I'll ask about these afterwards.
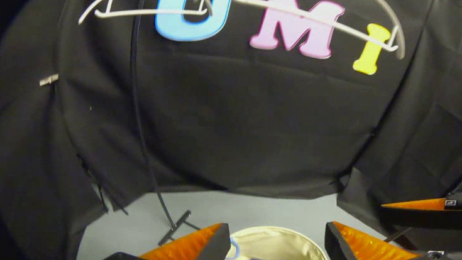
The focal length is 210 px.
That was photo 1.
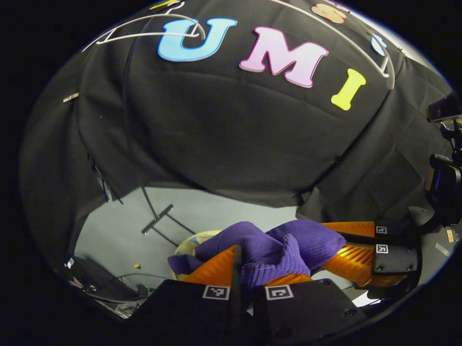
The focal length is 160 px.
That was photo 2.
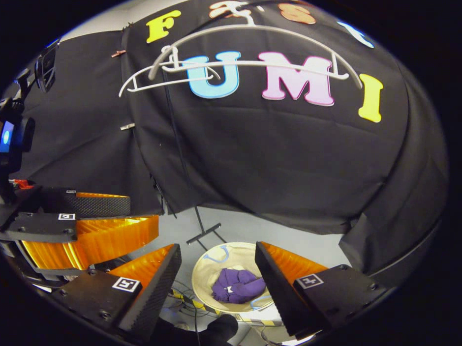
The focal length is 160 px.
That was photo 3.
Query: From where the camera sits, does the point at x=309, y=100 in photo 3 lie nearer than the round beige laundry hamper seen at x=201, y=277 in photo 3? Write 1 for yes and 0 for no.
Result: 0
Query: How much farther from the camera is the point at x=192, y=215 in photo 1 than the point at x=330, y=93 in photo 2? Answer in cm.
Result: 61.8 centimeters.
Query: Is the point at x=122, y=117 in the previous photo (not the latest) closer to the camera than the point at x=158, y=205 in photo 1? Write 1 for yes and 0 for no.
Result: 1
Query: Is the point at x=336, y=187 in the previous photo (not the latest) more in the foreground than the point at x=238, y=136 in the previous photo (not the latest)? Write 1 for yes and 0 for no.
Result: 0
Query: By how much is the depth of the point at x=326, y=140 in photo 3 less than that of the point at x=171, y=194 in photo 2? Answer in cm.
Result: 51.0 centimeters.
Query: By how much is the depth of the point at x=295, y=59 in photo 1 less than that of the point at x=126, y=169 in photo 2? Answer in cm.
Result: 16.3 centimeters.
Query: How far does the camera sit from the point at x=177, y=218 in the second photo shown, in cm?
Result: 102.9 centimeters.
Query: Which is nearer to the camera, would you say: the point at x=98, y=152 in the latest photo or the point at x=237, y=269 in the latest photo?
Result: The point at x=237, y=269 in the latest photo.
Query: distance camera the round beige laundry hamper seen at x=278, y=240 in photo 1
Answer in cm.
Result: 61.7 centimeters.
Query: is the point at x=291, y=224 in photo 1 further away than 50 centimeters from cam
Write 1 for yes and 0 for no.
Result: 1
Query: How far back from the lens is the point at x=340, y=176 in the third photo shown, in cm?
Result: 72.9 centimeters.
